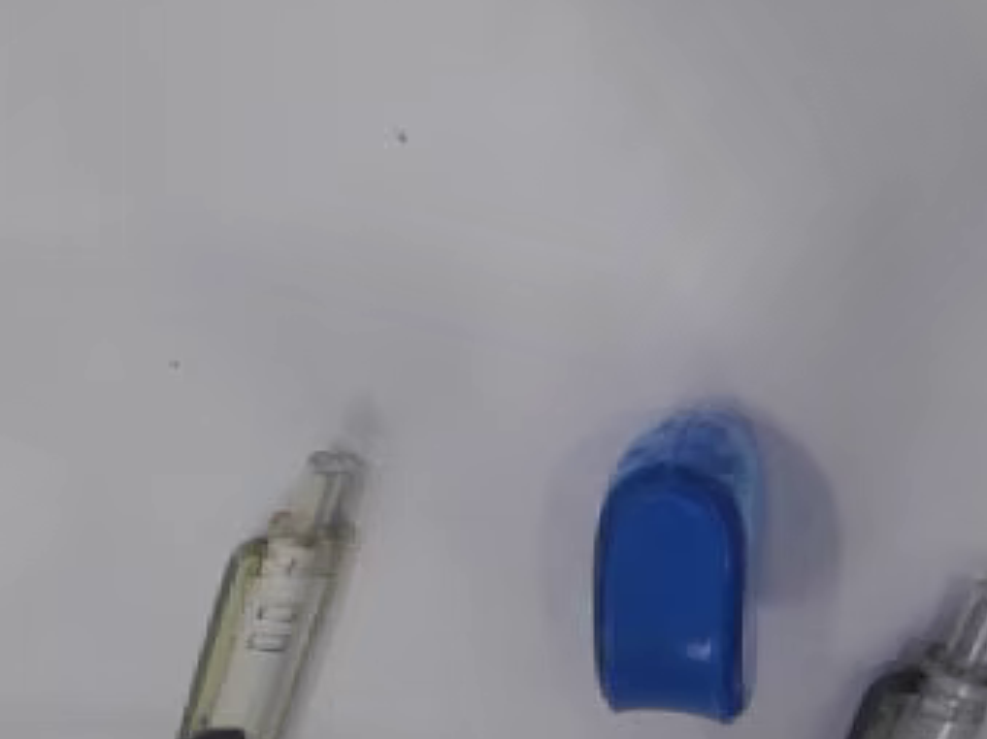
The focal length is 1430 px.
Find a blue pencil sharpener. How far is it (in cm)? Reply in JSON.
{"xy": [679, 522], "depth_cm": 17.1}
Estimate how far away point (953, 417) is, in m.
0.197
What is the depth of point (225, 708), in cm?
21.7
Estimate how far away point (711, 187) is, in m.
0.197
